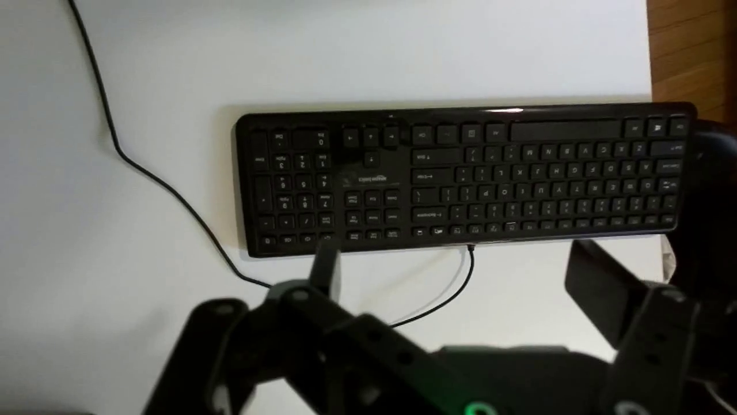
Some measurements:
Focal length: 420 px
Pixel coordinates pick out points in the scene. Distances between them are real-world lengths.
Q: what is distance between point column 578, row 130 and point column 335, row 187
Tell me briefly.
A: About 24.4 cm, straight-line.
Q: What's the depth to point column 205, row 267? Tell me briefly.
A: 43.4 cm.
Q: Find any keys. Give the pixel, then the depth in centimetres.
A: column 574, row 171, 42.5 cm
